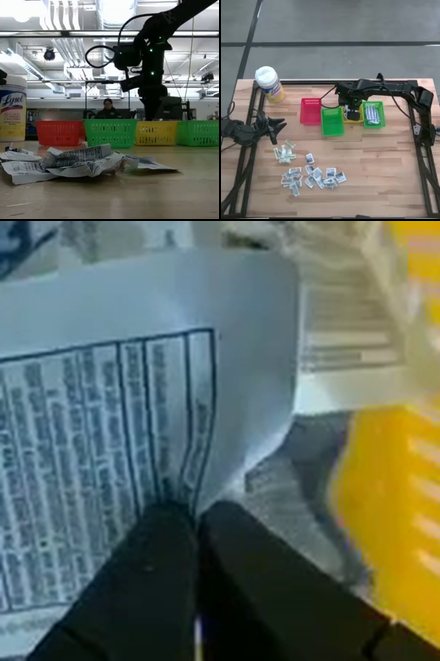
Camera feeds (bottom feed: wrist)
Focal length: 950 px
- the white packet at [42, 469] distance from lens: 4 inches.
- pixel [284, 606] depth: 3 inches.
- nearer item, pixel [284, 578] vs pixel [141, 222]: Pixel [284, 578].
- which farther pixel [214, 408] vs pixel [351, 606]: Pixel [214, 408].
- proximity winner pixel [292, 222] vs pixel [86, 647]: Pixel [86, 647].
